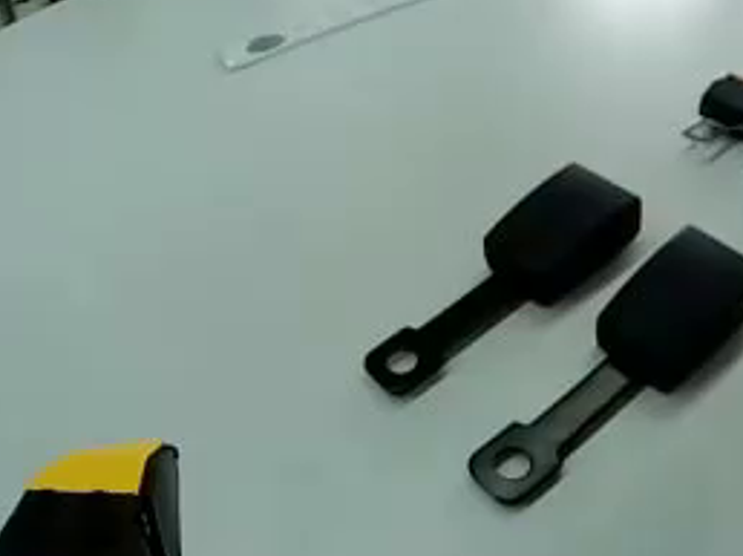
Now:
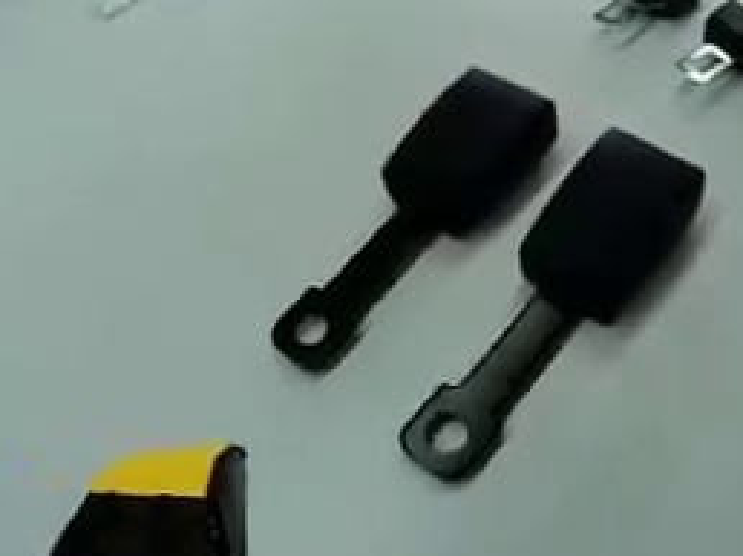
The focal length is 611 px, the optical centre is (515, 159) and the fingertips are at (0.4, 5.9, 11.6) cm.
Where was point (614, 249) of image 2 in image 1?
[680, 328]
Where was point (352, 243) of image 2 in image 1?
[449, 296]
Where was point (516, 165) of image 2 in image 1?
[602, 249]
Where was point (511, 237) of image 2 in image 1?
[590, 309]
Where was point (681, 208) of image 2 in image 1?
out of view
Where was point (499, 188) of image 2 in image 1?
[585, 267]
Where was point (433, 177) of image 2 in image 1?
[527, 250]
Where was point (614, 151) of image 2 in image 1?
[689, 245]
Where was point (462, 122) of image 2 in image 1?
[558, 207]
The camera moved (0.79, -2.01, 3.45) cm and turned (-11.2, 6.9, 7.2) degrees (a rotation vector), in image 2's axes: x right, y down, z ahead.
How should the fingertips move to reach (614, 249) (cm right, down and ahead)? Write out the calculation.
Match in image 1: (680, 328)
Lens distortion: too large to triangulate
Depth ≈ 21.8 cm
Right of the camera = (x − centre x) × depth / focal length = (614 − 515) × 21.8 / 611 = 3.5 cm
Down from the camera = (y − centre y) × depth / focal length = (249 − 159) × 21.8 / 611 = 3.2 cm
From the fingertips = (right, down, depth) − fingertips = (3.5, 3.2, 21.8) − (0.4, 5.9, 11.6) = (3.1, -2.7, 10.2) cm
Would closing now pinch that exact spot? no
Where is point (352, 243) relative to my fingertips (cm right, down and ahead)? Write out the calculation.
Match in image 1: (449, 296)
Lens distortion: small
Corrected for the turn = (449, 296) rotated by (11.2, -6.9, -7.2) degrees = (386, 188)
Disparity in y = 188 − 243 = -55 px
Pixels from centre = 188 − 159 = 29 px
Depth = (focal length × move down − pixels from centre × move ahead) / disparity = (611 × (-2.01) − 29 × 3.45) / (-55) = (-1228.11 − 100.05) / (-55) = -1328.16 / (-55) = 24.1 cm
Right of the camera ≈ -6.6 cm
Down from the camera ≈ 3.4 cm
From the fingertips = (right, down, depth) − fingertips = (-6.6, 3.4, 24.1) − (0.4, 5.9, 11.6) = (-7.0, -2.5, 12.5) cm
Would closing now pinch that exact spot? no
